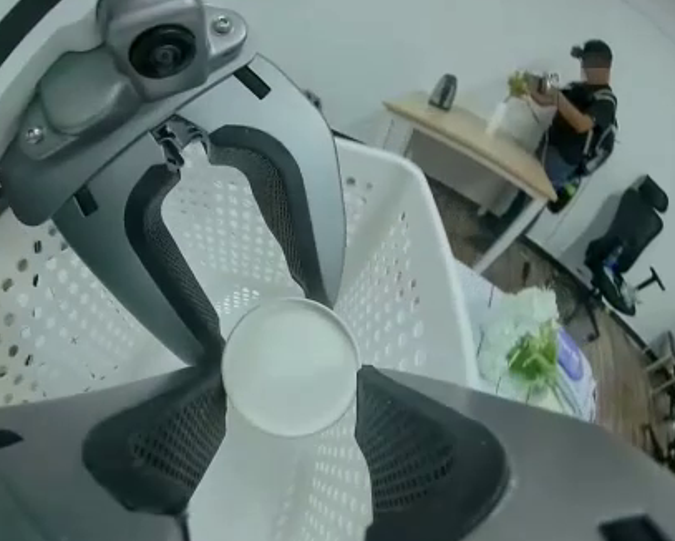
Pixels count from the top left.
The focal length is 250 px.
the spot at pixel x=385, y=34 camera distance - 1.58 metres
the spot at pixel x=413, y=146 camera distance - 2.15 metres
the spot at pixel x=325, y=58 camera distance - 1.90 metres
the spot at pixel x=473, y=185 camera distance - 2.11 metres
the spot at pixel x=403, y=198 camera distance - 0.21 metres
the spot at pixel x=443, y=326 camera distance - 0.13 metres
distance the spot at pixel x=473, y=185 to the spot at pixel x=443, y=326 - 2.43 metres
